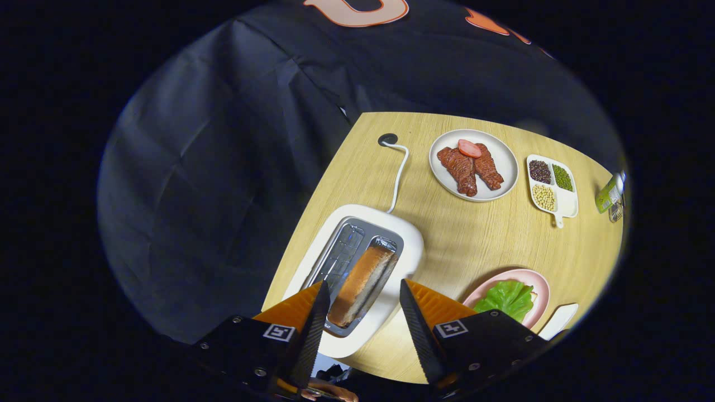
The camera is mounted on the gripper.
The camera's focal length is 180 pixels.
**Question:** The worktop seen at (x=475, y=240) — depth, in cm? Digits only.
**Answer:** 29

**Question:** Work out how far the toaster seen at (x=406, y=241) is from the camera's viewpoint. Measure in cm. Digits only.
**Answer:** 18

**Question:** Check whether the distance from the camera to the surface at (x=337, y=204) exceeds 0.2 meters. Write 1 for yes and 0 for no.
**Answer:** 1

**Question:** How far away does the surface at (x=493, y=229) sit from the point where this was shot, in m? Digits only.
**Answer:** 0.29

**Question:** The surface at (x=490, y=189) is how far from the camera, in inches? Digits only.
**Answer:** 12

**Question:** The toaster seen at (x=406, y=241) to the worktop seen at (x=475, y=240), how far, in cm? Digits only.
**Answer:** 21

